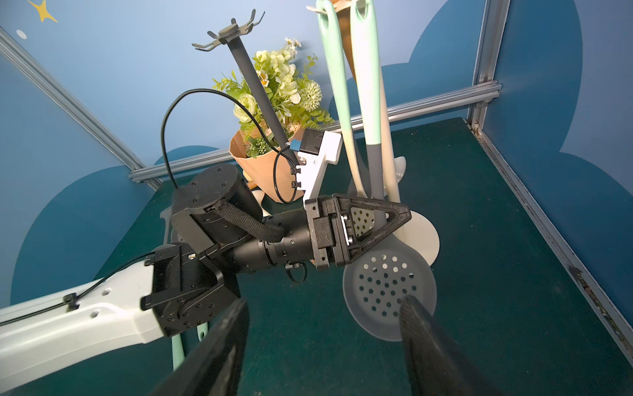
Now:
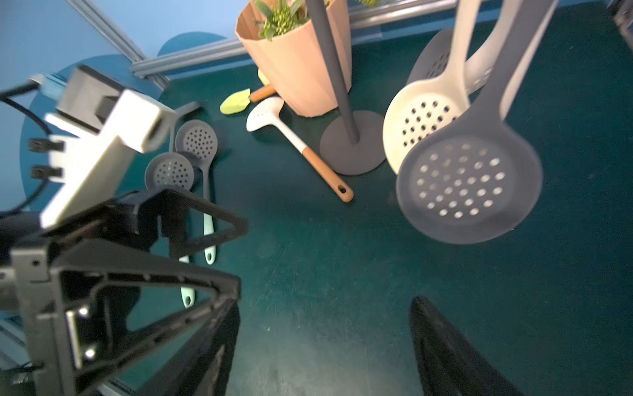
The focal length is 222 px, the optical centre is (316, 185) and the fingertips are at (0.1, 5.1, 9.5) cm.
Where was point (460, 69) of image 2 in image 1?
[361, 187]
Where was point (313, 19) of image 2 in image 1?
[281, 146]
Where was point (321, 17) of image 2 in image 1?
[285, 145]
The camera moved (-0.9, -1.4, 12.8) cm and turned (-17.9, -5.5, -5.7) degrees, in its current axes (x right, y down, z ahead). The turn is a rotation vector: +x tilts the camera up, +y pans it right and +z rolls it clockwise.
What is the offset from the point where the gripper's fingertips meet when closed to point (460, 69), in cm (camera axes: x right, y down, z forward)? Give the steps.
In image 1: (361, 187)
Lens distortion: small
Corrected for the turn = (361, 187) rotated by (17.9, 5.5, 5.7) degrees = (390, 121)
Shift in x = 390 - 460 = -70 px
Pixels from centre = 390 - 316 = 74 px
Depth = (focal length · move right - pixels from centre · move ahead) / shift = (222 · (-0.9) - 74 · 12.8) / (-70) = (-199.8 - 947.2) / (-70) = -1147 / (-70) = 16.4 cm
Right of the camera ≈ 10.6 cm
Down from the camera ≈ -8.0 cm
Offset = (right, down, depth) - fingertips = (10.6, -8.0, 16.4) - (0.1, 5.1, 9.5) = (10.5, -13.1, 6.9) cm
Would closing now pinch that exact spot? no
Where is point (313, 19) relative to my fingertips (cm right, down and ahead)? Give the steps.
In image 1: (281, 146)
Lens distortion: small, but non-square pixels can throw off triangulation
Estimated depth ≈ 24.3 cm
Right of the camera ≈ -0.4 cm
Down from the camera ≈ -16.9 cm
Offset = (right, down, depth) - fingertips = (-0.4, -16.9, 24.3) - (0.1, 5.1, 9.5) = (-0.5, -22.0, 14.8) cm
Would closing now pinch that exact spot? no
